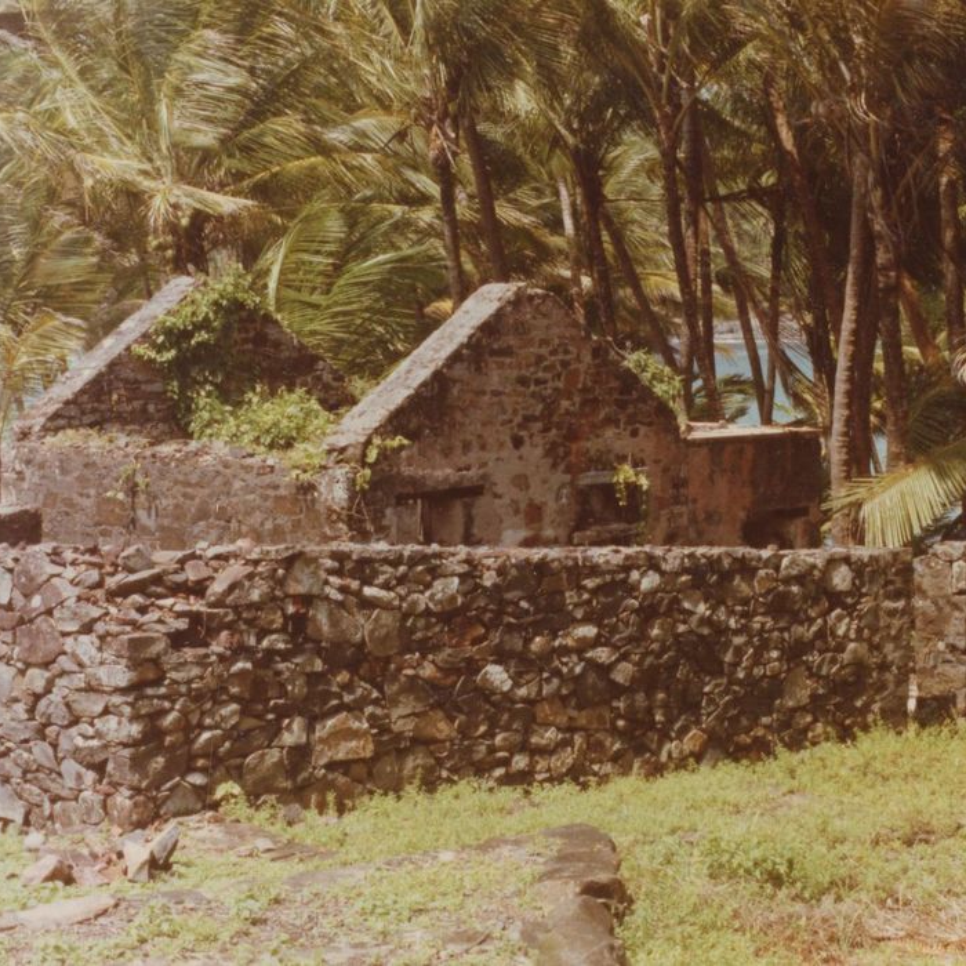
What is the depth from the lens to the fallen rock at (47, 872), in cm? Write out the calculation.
Edges: (20, 876), (75, 876)
Actual size across the line of sight ≈ 23.5 cm
Size in the image = 75 - 20 = 55 px
Focal length ≈ 1460 px
Depth = focal length · actual size / size in the image = 1460 · 23.5 / 55 = 623.8 cm
